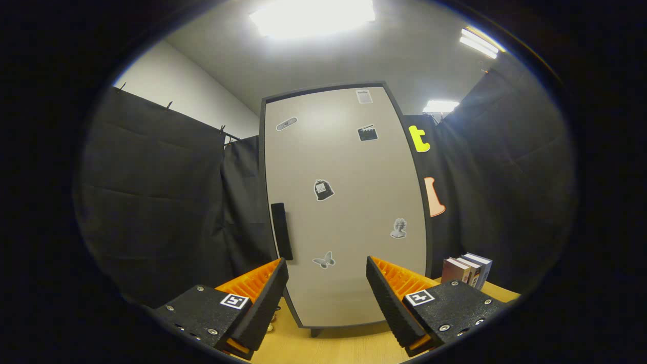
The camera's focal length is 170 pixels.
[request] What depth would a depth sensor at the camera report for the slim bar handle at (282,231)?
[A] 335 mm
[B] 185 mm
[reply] A
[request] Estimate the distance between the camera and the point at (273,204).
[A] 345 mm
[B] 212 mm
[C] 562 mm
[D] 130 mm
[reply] A
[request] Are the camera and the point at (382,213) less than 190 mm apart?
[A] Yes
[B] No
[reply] B
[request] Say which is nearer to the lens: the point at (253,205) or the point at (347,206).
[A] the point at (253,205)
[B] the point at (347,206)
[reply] B
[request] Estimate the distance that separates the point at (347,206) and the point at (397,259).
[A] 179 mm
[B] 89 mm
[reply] A
